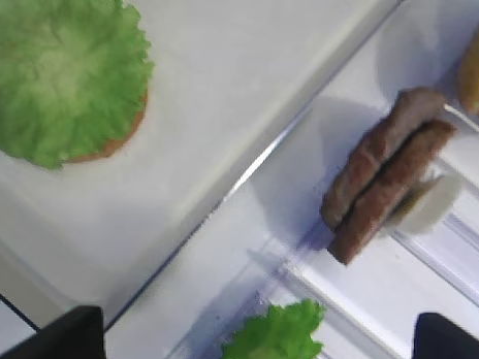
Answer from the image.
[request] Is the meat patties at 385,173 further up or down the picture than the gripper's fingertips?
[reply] up
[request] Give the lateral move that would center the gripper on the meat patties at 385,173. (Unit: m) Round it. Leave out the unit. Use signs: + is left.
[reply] -0.05
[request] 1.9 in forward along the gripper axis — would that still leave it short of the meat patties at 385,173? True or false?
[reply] true
